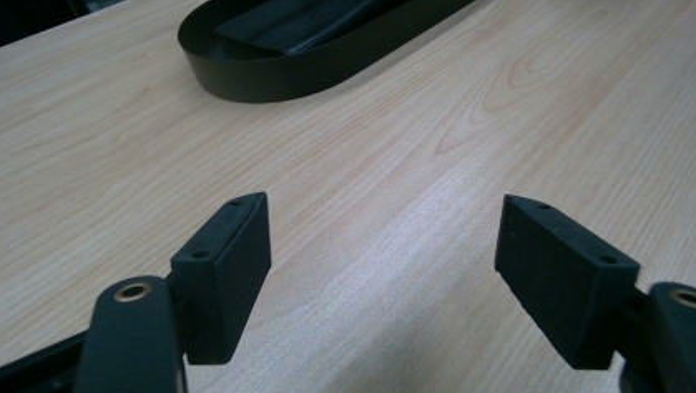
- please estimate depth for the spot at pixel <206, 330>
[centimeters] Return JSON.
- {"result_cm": 7.1}
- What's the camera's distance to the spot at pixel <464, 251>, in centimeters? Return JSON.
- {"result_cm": 15.2}
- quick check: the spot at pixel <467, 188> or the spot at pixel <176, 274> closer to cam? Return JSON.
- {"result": "spot at pixel <176, 274>"}
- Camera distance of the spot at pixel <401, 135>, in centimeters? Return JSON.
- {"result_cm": 20.6}
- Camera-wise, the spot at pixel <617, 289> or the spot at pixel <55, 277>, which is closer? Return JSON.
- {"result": "spot at pixel <617, 289>"}
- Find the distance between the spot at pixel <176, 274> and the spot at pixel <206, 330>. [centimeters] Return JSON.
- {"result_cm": 1.3}
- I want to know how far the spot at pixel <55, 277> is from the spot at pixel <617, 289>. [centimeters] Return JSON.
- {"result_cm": 21.5}
